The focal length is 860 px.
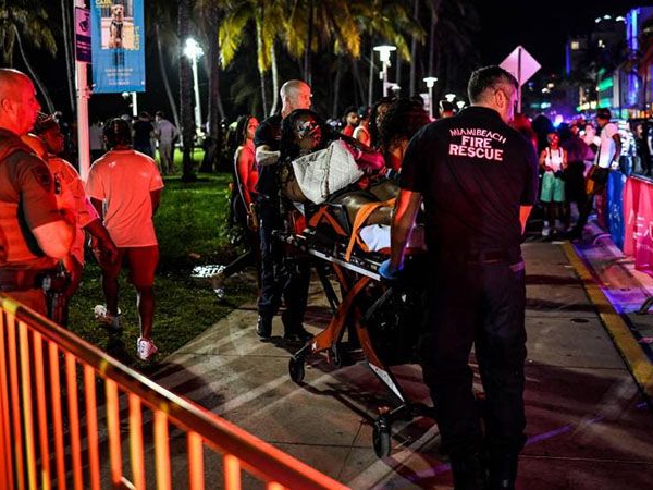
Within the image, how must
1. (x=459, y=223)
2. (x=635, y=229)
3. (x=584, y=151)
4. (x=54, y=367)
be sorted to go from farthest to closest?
(x=584, y=151) > (x=635, y=229) > (x=459, y=223) > (x=54, y=367)

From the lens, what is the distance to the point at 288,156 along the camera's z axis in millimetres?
6464

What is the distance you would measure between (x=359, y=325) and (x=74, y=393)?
7.80 ft

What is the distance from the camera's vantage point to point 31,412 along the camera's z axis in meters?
3.61

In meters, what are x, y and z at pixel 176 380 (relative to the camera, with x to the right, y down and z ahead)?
(-1.10, 1.00, 6.30)

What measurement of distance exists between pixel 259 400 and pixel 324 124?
2041mm

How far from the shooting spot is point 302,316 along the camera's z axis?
24.1 feet

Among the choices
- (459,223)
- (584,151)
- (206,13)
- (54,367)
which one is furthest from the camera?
(206,13)

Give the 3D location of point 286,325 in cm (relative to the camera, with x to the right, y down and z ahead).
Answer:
(-34, 69, 742)

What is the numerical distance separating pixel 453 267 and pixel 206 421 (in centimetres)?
220

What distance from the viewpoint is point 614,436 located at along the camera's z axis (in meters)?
5.09

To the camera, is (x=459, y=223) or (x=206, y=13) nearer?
(x=459, y=223)

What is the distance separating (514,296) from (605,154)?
35.2ft

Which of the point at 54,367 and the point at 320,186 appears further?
the point at 320,186

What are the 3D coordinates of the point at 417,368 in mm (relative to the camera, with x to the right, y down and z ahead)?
(709, 964, 6670)

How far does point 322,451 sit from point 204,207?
45.4 ft

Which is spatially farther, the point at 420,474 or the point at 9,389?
the point at 420,474

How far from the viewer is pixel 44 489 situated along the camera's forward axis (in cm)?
354

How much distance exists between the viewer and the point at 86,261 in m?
11.9

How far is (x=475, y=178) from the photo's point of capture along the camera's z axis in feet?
13.4

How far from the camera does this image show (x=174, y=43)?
184 ft

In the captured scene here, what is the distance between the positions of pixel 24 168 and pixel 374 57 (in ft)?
215

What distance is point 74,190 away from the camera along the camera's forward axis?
584 cm
